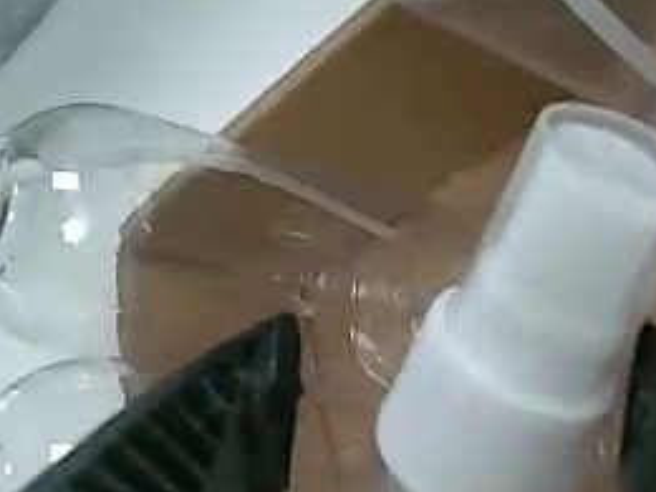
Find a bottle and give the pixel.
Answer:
(531, 316)

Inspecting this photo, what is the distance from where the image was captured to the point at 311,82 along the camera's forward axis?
225mm

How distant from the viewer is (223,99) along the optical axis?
0.335m

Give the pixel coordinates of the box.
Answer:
[230, 266]

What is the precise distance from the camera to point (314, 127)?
0.236 meters

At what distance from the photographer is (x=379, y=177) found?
0.817 feet

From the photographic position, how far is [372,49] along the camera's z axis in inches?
8.62

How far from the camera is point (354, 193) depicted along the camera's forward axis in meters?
0.251

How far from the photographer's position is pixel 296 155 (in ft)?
0.794
